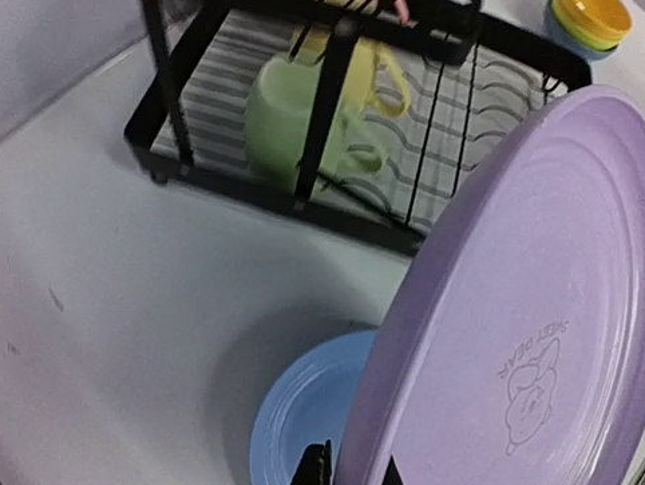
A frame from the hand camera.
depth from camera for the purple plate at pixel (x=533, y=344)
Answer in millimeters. Approximately 131 millimeters.
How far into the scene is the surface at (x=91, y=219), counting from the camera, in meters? Approximately 0.38 meters.
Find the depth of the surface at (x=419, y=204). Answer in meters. Approximately 0.40 meters.
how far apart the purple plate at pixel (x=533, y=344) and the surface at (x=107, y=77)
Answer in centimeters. Approximately 47 centimeters.
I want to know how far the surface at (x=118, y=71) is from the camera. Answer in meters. Approximately 0.43 meters.
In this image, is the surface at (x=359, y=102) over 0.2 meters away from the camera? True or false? True.
